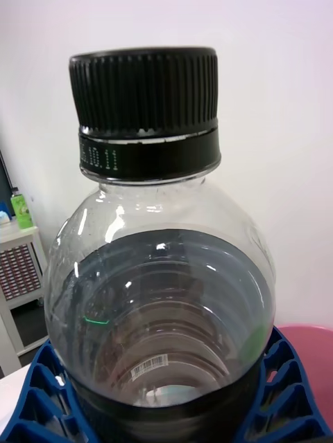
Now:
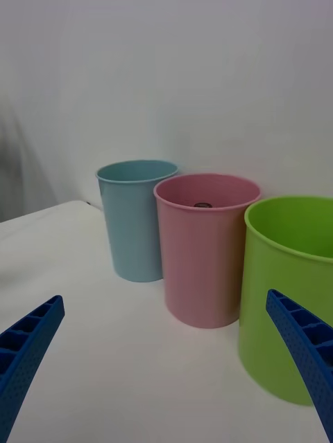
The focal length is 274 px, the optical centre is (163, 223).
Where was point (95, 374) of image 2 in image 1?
out of view
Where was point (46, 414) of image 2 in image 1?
out of view
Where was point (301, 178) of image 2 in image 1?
out of view
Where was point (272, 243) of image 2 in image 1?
out of view
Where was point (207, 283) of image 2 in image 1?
out of view
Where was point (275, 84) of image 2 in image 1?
out of view
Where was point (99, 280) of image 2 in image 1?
out of view
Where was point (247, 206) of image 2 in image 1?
out of view
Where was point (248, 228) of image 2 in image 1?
out of view
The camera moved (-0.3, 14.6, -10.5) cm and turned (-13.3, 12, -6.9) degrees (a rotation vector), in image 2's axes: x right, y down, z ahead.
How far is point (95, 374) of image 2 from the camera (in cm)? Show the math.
Match in image 1: out of view, so can't triangulate
Estimated depth ~ 39.0 cm
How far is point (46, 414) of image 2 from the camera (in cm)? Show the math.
Match in image 1: out of view, so can't triangulate
Estimated depth ~ 34.3 cm
